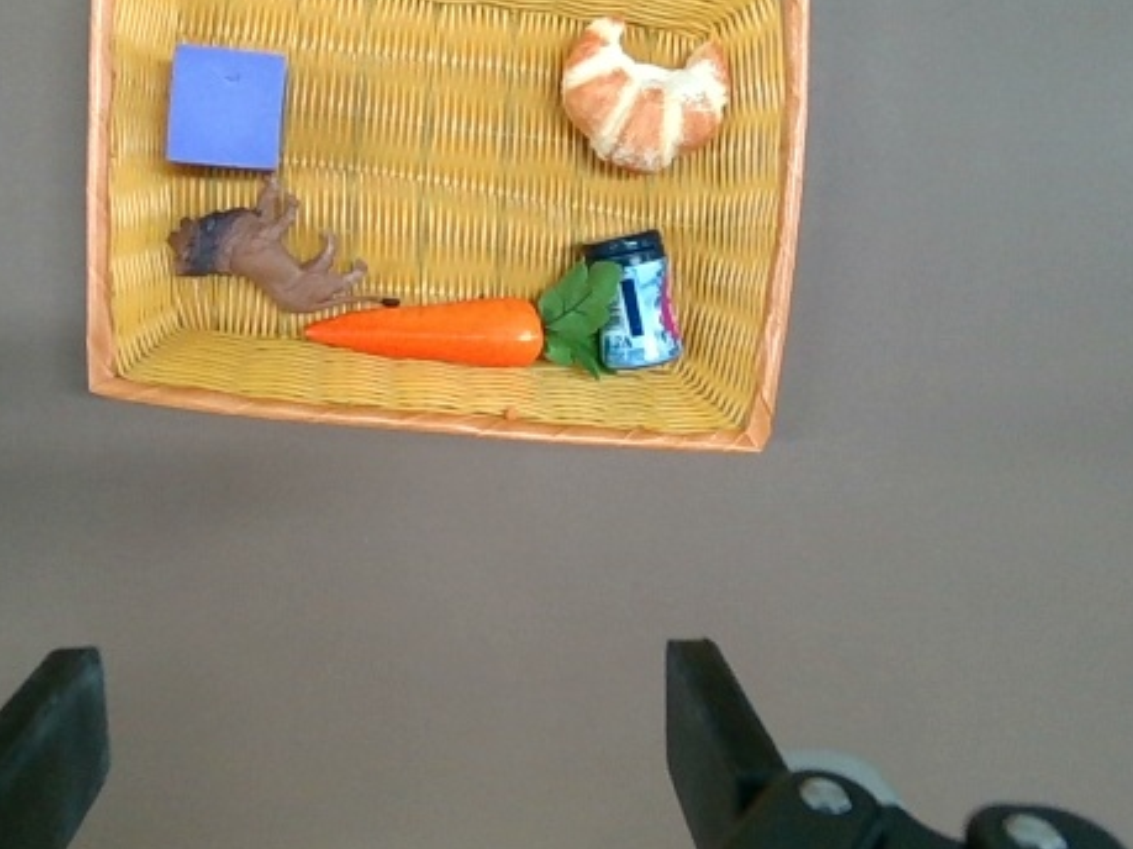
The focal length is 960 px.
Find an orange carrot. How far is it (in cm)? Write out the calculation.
Position in the image: (487, 331)
Edge pixels: (304, 333), (544, 333)
Apparent size = 544 − 304 = 240 px
Actual size ≈ 14.4 cm
Depth = focal length × actual size / apparent size = 960 × 14.4 / 240 = 57.6 cm
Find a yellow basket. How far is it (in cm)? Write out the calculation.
Position in the image: (428, 20)
Edge pixels: (91, 131), (798, 202)
Apparent size = √((798 − 91)² + (202 − 131)²) = 711 px
Actual size ≈ 39.6 cm
Depth = focal length × actual size / apparent size = 960 × 39.6 / 711 = 53.5 cm
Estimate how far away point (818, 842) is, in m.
0.096
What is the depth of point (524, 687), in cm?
62.6
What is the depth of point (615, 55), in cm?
55.7
